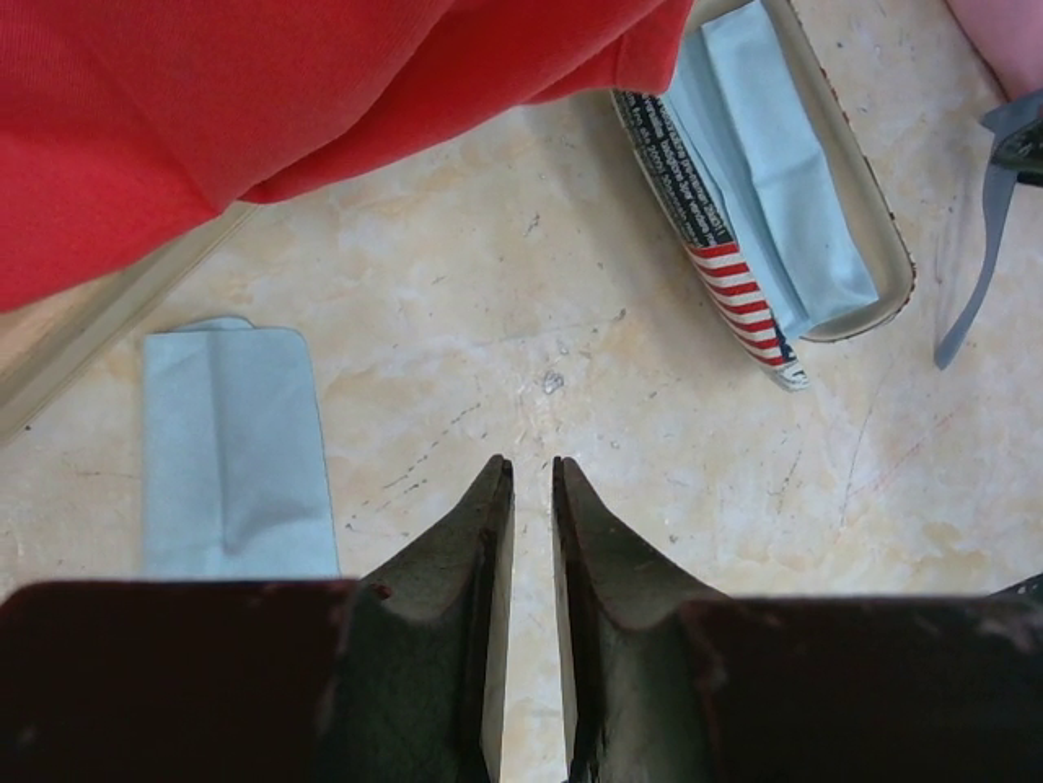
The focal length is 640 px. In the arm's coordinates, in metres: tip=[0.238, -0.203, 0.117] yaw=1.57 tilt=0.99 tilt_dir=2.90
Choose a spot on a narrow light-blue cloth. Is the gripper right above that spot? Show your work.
Narrow light-blue cloth: pixel (237, 490)
Spot straight below the gripper: (445, 462)
Offset right in the image: about -0.074 m
Offset up in the image: about -0.009 m
Image right, in the arm's axes = (cos(yaw), sin(yaw)) = (cos(1.57), sin(1.57)) = (0.001, 1.000)
Image up, in the arm's axes = (-sin(yaw), cos(yaw)) = (-1.000, 0.001)
Move = offset right * image right + offset up * image up = -0.074 * (0.001, 1.000) + (-0.009) * (-1.000, 0.001) = (0.009, -0.074) m
Goal = tip + move = (0.238, -0.203) + (0.009, -0.074) = (0.247, -0.277) m
Distance to move = sqrt(0.009^2 + (-0.074)^2) = 0.075 m
Lined up (within 0.02 m)? 0.075 >= 0.02, so no
